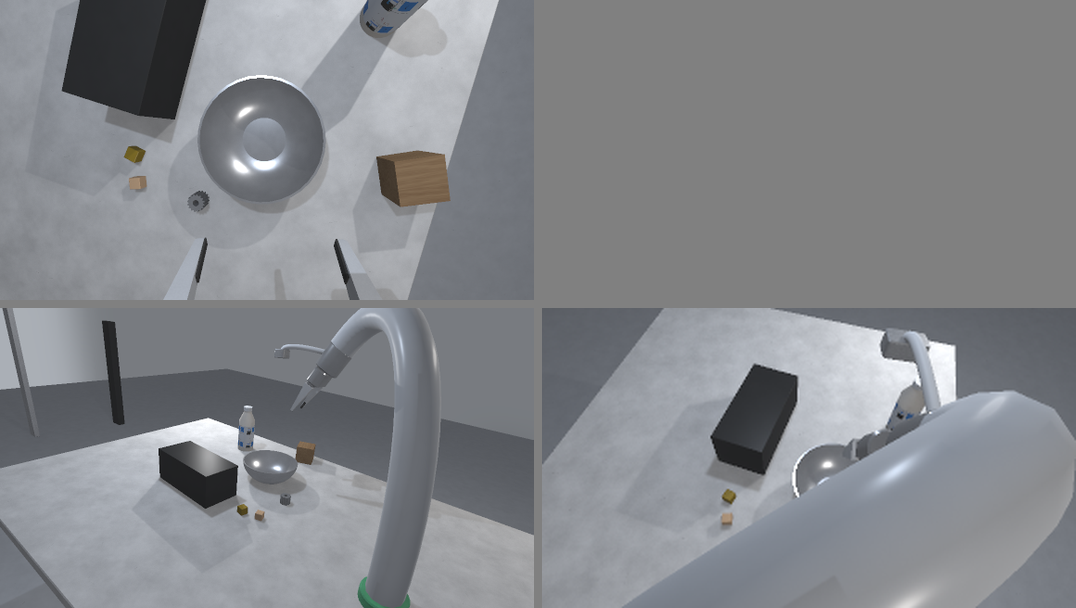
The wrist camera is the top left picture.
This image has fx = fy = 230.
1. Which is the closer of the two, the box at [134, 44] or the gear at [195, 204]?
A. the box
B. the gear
A
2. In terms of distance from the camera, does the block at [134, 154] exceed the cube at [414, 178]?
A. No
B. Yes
B
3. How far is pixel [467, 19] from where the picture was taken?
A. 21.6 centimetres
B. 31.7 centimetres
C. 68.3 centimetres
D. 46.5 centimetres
B
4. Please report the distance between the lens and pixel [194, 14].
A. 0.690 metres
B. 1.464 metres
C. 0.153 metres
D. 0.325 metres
D
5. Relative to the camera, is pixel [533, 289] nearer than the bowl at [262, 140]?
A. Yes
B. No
B
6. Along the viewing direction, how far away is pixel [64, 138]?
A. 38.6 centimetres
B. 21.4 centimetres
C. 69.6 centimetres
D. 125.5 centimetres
A
